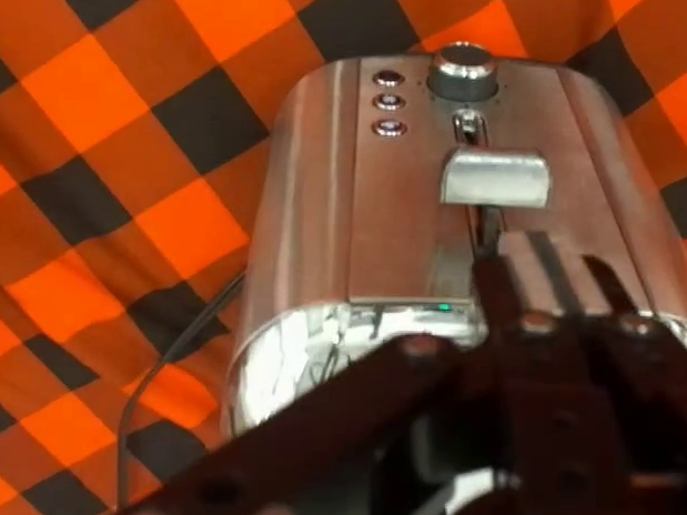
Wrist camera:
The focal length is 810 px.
1. With the gripper opened to 13 mm, will the knob located at (464, 68) fit between the fingers? Reply YES or NO.
NO.
2. How far does the camera sit from the knob located at (464, 68)?
About 304 mm.
